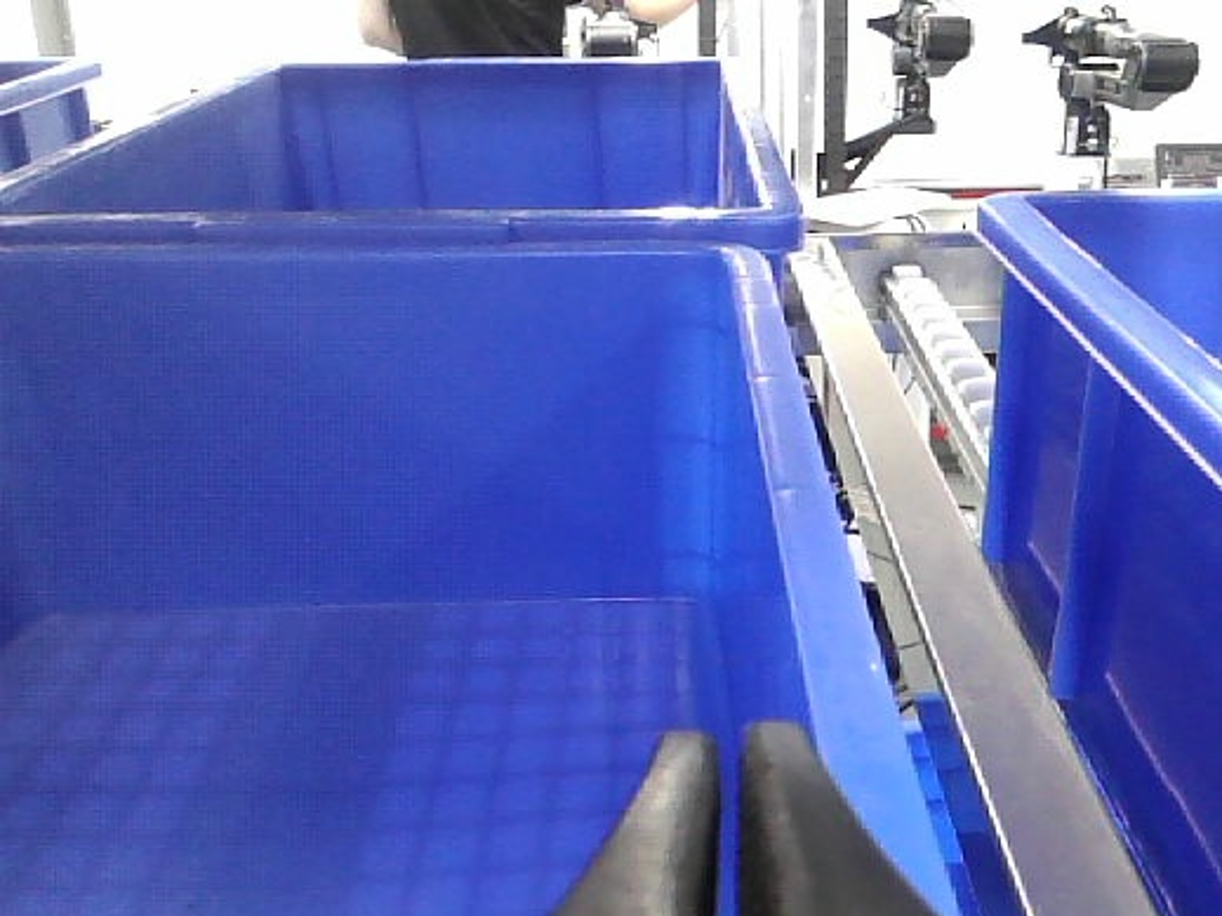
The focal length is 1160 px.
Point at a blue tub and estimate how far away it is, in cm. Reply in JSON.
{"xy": [495, 151], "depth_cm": 87.4}
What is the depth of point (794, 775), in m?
0.105
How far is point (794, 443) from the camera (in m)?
0.289
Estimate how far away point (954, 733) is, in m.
0.420
